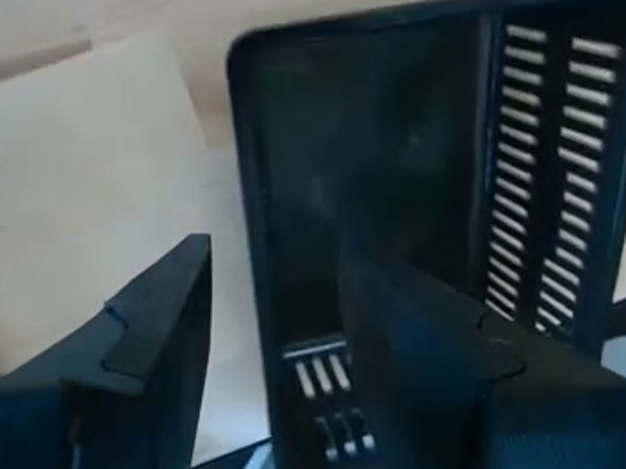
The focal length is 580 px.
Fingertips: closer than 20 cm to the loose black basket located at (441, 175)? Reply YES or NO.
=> YES.
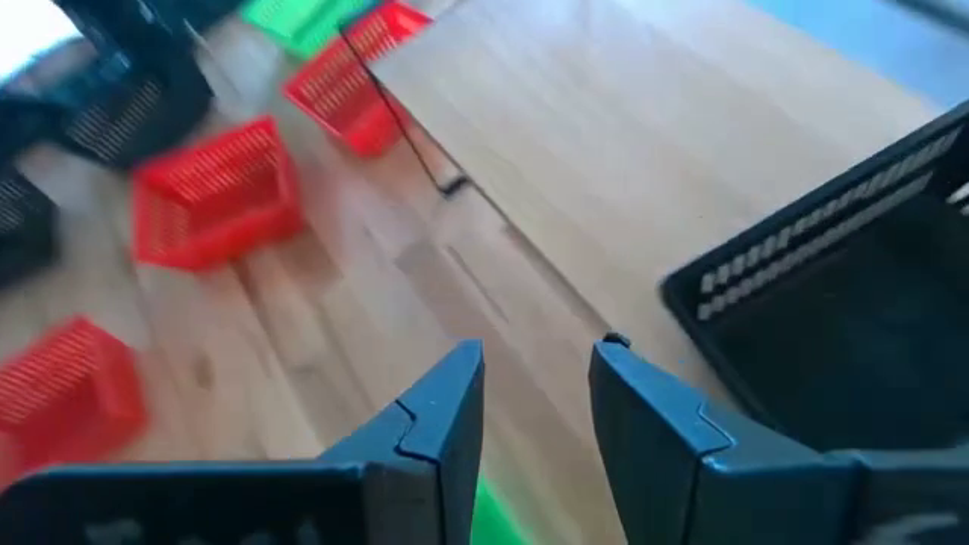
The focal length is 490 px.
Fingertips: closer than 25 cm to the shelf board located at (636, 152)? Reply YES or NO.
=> YES.
